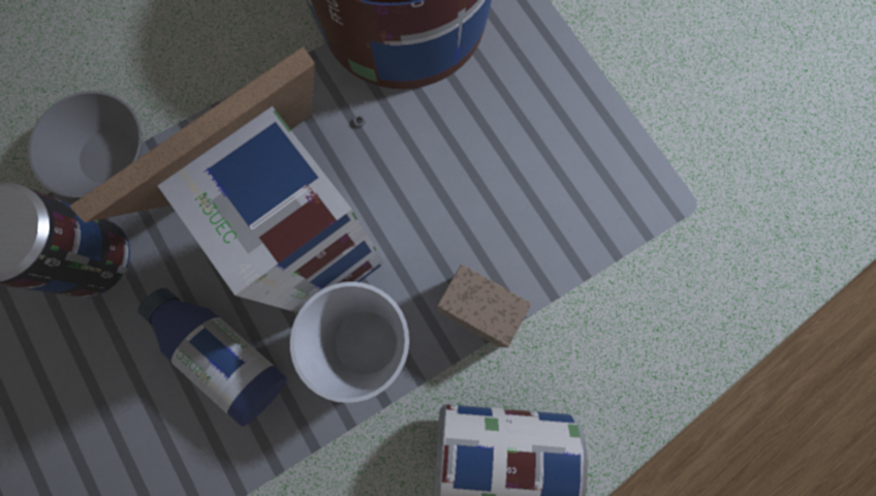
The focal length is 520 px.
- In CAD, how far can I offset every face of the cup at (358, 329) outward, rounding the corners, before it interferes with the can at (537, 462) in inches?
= 2
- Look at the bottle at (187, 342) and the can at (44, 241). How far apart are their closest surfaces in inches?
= 2
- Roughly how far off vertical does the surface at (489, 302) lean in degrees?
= 90
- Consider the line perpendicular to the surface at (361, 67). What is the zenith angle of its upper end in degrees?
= 86
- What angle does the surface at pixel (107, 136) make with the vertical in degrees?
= 90
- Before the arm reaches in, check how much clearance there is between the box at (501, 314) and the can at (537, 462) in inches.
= 2
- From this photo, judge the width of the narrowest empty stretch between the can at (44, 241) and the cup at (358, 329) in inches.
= 7
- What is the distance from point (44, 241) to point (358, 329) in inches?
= 10
